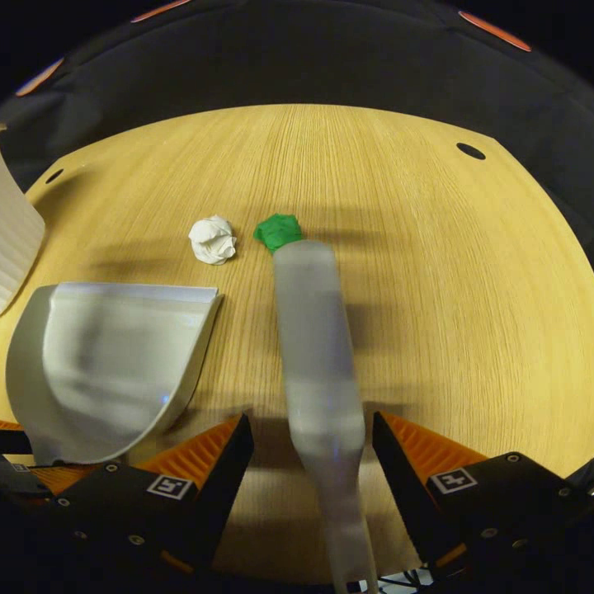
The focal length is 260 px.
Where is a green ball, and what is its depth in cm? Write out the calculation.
Location: (278, 231)
Endpoints: (259, 241), (298, 222)
Apparent size = sqrt((298 - 259)**2 + (241 - 222)**2) = 43 px
Real size ~ 3.4 cm
Depth = focal length * real size / apparent size = 260 * 3.4 / 43 = 20.6 cm
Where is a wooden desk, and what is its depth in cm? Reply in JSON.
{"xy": [474, 289], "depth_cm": 18.9}
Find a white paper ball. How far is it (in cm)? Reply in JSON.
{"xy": [212, 239], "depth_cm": 18.2}
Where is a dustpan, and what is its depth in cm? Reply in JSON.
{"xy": [103, 364], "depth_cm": 15.9}
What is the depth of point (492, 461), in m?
0.066
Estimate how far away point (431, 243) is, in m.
0.206
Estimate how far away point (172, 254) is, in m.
0.201
